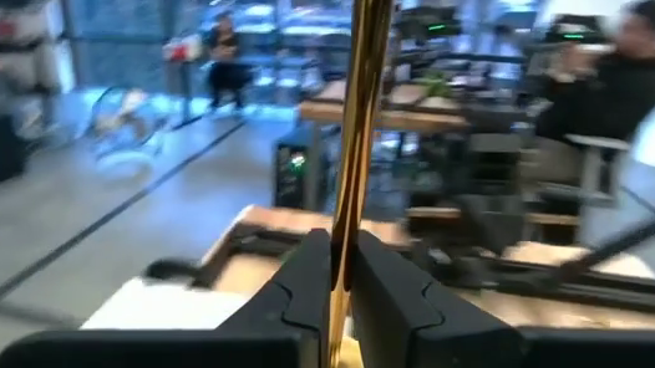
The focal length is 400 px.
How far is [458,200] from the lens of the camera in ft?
1.551

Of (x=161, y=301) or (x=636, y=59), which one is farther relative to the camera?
(x=636, y=59)

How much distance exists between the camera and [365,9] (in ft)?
0.246

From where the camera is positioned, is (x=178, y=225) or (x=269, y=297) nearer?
(x=269, y=297)

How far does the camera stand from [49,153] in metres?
3.553

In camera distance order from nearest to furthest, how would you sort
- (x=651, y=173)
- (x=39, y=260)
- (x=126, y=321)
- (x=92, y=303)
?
(x=126, y=321) < (x=92, y=303) < (x=39, y=260) < (x=651, y=173)

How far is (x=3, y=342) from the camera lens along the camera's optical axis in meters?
1.542

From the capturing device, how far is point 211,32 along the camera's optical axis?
4383mm

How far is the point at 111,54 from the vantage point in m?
4.477

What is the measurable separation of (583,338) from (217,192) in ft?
10.290

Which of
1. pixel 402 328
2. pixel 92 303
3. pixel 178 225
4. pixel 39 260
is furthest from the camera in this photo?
pixel 178 225

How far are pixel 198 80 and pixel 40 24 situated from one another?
64.05 inches

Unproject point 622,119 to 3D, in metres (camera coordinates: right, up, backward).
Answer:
(1.386, 0.303, -1.964)

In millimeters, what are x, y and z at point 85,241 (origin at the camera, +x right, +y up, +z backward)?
(-1409, -337, -2256)

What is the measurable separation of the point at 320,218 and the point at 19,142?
317.7 centimetres

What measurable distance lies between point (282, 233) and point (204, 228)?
74.75 inches

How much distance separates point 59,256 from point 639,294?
2442mm

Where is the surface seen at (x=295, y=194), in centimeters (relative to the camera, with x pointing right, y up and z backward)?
(-21.6, -7.0, -269.8)

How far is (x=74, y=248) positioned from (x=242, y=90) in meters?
2.838

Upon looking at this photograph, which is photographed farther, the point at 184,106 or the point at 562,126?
the point at 184,106

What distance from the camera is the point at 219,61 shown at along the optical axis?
448.4 centimetres

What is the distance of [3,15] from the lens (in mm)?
3536

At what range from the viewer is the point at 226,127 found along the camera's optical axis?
475.4cm
